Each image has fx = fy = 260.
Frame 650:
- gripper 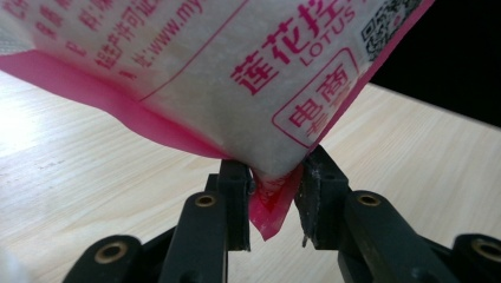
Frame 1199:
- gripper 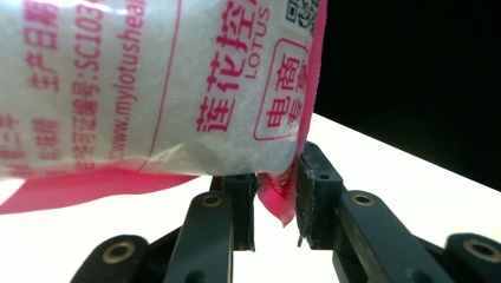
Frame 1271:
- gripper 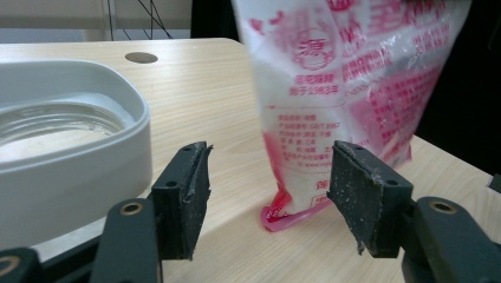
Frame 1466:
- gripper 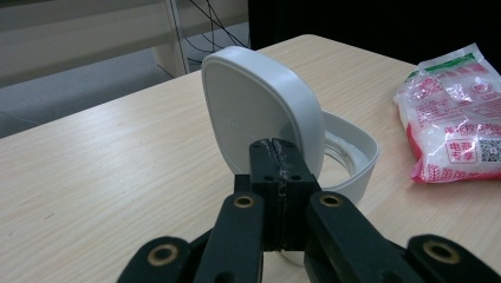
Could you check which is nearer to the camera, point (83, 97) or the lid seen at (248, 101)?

lid seen at (248, 101)

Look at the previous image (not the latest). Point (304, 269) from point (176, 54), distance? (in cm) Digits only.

40.5

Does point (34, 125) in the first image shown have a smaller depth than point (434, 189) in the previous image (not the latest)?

yes

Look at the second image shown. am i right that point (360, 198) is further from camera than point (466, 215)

no

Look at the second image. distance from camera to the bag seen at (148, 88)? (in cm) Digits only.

5.4

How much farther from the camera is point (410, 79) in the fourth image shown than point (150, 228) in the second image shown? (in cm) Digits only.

18.2

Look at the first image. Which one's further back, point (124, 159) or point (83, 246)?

point (124, 159)

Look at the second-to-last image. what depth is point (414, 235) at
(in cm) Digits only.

6.7

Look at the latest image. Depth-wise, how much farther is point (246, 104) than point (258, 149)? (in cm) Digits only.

3.4

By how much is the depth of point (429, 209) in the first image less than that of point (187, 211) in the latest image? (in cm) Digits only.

8.3

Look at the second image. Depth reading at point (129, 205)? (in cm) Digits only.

18.7

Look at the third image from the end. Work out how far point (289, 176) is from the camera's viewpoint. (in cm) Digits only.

9.2

